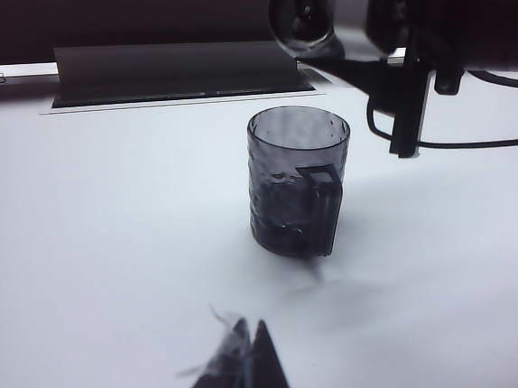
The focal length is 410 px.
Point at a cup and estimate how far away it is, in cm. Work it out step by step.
Pixel: (282, 225)
Edges: (283, 254), (301, 106)
Size in pixels = √((301 − 283)² + (254 − 106)²) = 149 px
Real size ≈ 11.8 cm
Depth = focal length × real size / size in pixels = 410 × 11.8 / 149 = 32.5 cm
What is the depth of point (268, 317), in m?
0.27
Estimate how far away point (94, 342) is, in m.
0.25
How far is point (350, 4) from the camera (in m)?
0.18
